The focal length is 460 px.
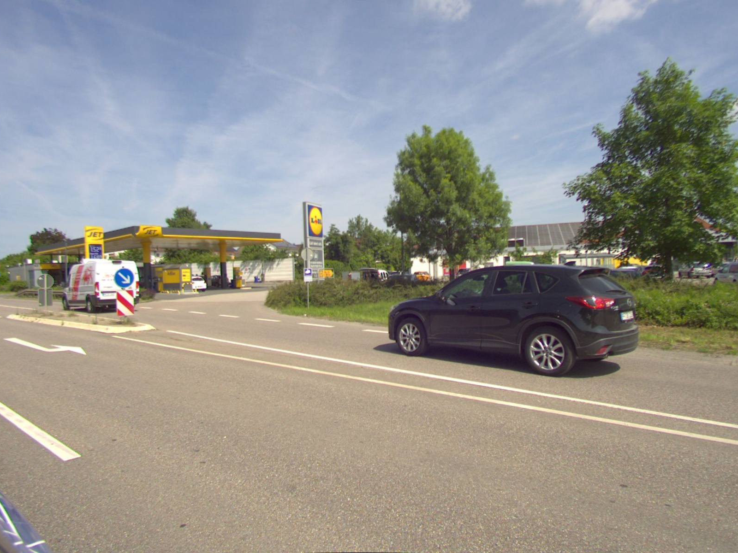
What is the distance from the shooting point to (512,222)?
22961 mm

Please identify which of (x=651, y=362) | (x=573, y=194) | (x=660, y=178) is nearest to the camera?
(x=651, y=362)

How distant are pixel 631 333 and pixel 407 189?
15.1 meters

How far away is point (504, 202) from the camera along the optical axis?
807 inches

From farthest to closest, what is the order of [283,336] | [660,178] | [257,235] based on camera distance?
[257,235], [660,178], [283,336]

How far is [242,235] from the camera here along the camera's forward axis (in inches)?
1903

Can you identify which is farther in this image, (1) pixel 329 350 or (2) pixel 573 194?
(2) pixel 573 194

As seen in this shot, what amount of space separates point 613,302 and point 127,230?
4225 centimetres

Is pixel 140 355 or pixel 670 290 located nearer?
pixel 670 290

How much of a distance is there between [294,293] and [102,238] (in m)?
25.9

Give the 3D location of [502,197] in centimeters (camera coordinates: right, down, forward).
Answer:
(607, -352, 2113)

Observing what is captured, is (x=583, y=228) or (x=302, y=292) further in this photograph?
(x=302, y=292)

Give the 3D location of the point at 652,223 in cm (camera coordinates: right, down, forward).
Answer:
(1121, -205, 1834)

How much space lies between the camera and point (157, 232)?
40.9 m

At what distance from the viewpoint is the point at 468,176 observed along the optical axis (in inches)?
760

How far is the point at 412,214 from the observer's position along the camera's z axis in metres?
20.1

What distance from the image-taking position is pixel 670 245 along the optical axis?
748 inches

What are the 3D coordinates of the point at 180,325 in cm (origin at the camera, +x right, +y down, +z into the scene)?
(-661, 166, 1603)

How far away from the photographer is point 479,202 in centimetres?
1976

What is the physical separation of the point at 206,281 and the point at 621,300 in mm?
53977

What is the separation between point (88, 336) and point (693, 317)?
13.9m

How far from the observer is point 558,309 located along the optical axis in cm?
662

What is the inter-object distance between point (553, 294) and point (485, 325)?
3.74ft
